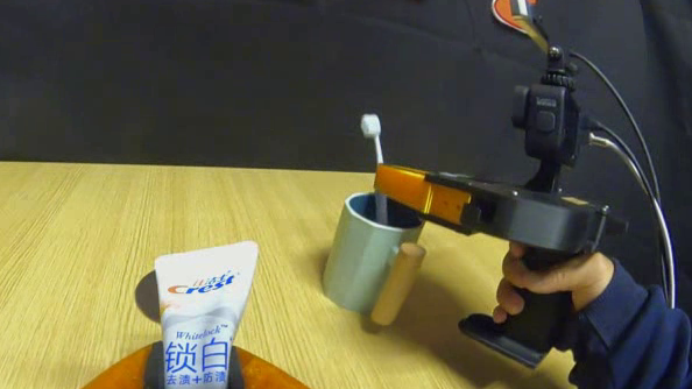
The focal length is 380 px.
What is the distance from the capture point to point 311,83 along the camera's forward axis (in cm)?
61.2

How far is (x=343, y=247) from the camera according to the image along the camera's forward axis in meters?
0.359

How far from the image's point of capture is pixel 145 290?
314mm

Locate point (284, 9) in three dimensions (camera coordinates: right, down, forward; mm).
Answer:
(-70, -328, 521)

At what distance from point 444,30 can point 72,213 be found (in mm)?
731

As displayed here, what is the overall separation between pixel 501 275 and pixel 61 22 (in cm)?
77.6

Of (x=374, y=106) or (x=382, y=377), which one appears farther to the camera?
(x=374, y=106)

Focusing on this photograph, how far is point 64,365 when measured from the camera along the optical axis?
20.0 cm

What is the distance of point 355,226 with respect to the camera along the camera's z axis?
1.114 ft

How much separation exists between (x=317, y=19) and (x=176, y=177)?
386 millimetres

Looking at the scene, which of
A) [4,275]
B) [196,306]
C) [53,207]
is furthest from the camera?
[53,207]

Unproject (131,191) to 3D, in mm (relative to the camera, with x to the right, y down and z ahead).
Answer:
(-322, -5, 496)

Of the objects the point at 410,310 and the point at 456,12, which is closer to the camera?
the point at 410,310

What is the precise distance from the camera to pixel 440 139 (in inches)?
30.45

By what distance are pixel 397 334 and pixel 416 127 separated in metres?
0.503

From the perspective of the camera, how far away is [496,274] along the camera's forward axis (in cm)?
51.3

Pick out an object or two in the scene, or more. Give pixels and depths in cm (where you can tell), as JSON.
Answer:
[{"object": "pale green cup", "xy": [355, 263], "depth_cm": 35.3}, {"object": "dark round coaster", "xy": [146, 301], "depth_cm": 30.2}, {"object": "white toothpaste tube", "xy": [203, 309], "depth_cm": 12.4}, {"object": "white toothbrush", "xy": [374, 136]}]

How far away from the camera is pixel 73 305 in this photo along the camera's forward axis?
0.853ft
